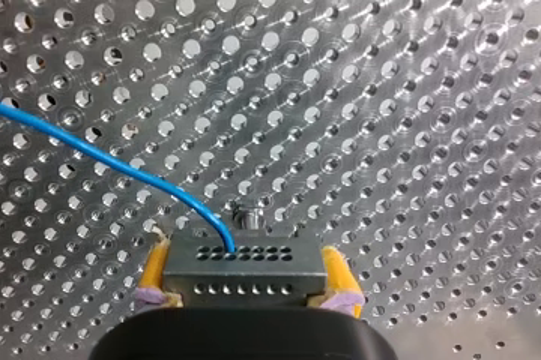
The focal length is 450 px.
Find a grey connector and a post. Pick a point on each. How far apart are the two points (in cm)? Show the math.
Grey connector: at (280, 284), depth ≈ 13.8 cm
Post: at (242, 219), depth ≈ 26.7 cm
Offset across the image ≈ 1.6 cm
Depth offset = 26.7 - 13.8 = 12.9 cm
Straight-line distance = √(offset across the image² + depth offset²) = √(1.6² + 12.9²) = 13.0 cm
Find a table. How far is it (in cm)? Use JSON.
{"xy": [406, 113], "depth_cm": 24.3}
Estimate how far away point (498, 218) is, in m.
0.273
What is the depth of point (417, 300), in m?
0.300
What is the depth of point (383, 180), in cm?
26.1
